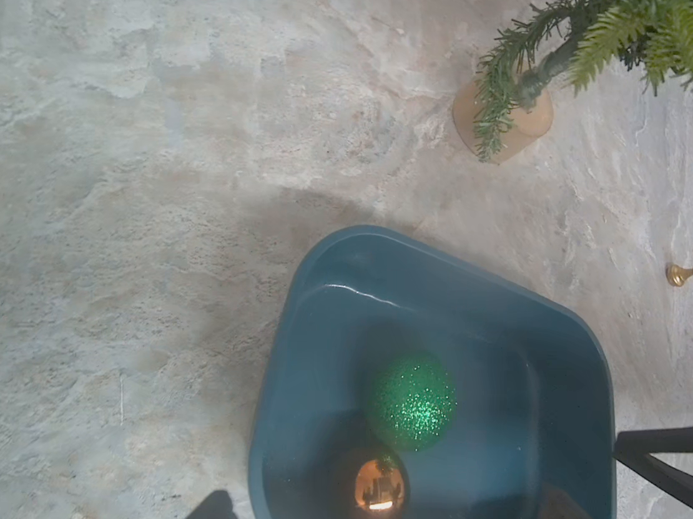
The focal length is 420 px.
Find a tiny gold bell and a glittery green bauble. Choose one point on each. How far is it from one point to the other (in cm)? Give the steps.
Tiny gold bell: at (675, 272), depth ≈ 48.9 cm
Glittery green bauble: at (409, 408), depth ≈ 23.5 cm
Offset in the image plane ≈ 33.0 cm
Depth offset = 48.9 - 23.5 = 25.4 cm
Distance = sqrt(offset in the image plane^2 + depth offset^2) = sqrt(33.0^2 + 25.4^2) = 41.6 cm
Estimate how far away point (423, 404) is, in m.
0.236
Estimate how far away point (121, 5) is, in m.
0.262
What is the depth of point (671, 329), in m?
0.470
